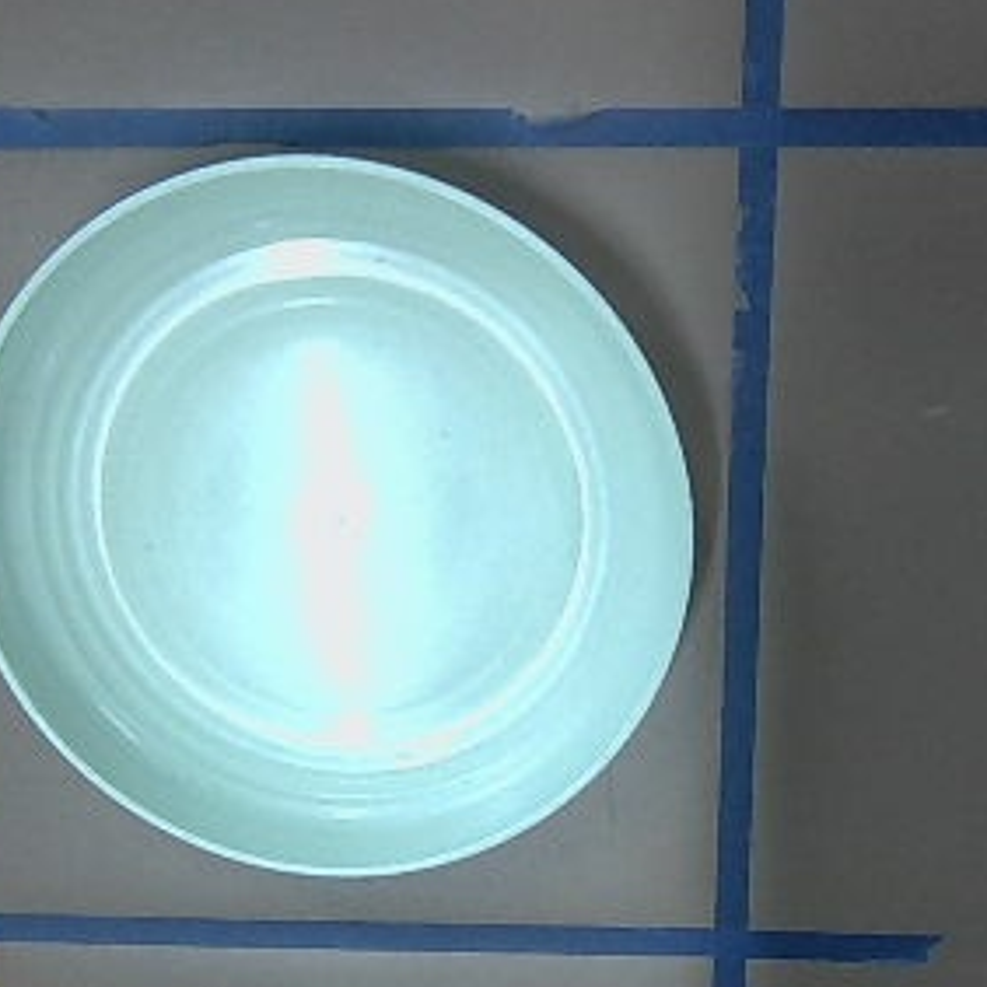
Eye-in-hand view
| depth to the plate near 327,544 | 0.45 m |
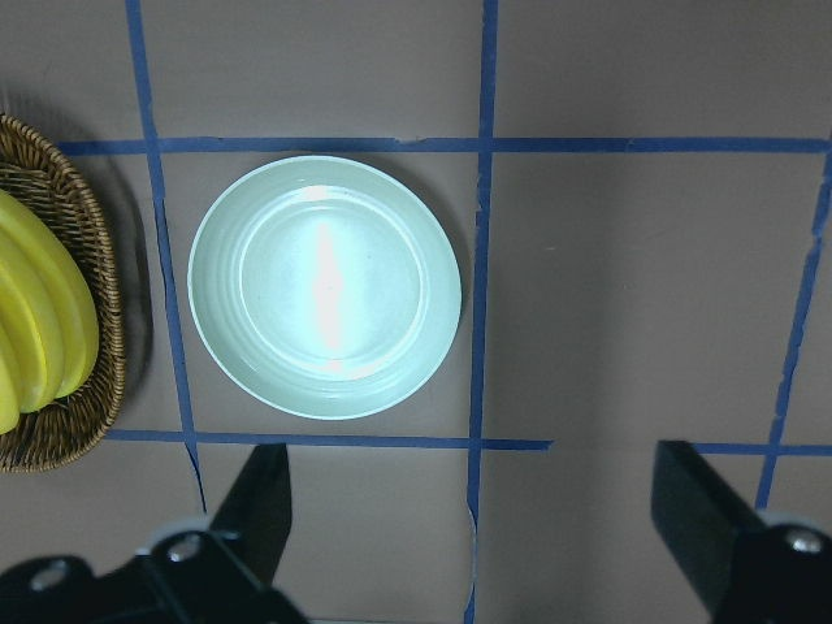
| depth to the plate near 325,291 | 0.45 m |
